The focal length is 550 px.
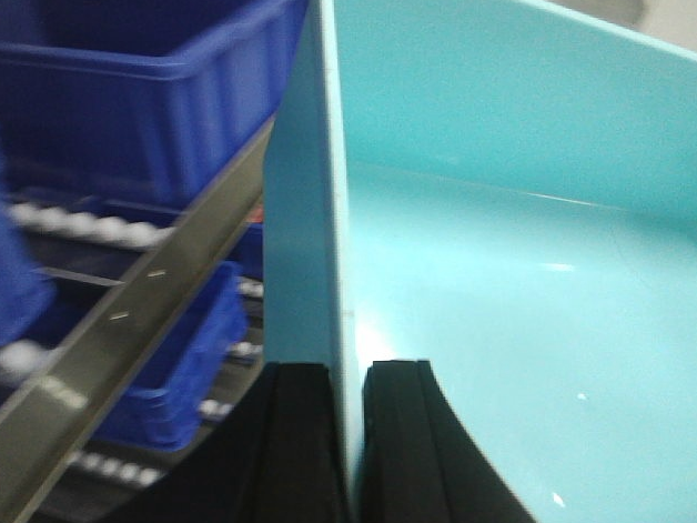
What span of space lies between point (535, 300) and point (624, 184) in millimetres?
97

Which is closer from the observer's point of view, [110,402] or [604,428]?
[604,428]

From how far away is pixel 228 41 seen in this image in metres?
0.55

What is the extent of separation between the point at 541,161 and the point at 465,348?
111 mm

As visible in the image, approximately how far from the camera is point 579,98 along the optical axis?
0.26m

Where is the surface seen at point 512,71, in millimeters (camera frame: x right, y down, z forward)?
(72, -84, 242)

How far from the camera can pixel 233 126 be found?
61.2 cm

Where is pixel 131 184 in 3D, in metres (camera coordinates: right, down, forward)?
(-0.223, -0.079, 0.561)

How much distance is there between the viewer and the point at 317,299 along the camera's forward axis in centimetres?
13.0

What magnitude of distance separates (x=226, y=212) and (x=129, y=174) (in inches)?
4.74

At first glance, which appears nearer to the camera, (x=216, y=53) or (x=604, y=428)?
(x=604, y=428)

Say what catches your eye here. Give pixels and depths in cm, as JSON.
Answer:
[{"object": "blue bin", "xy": [516, 274], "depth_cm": 26.0}]

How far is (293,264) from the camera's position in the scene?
16.8 centimetres

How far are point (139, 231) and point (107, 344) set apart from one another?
145 millimetres

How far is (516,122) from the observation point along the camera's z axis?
0.837 feet

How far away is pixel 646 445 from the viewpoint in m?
0.24

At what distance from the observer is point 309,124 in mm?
162
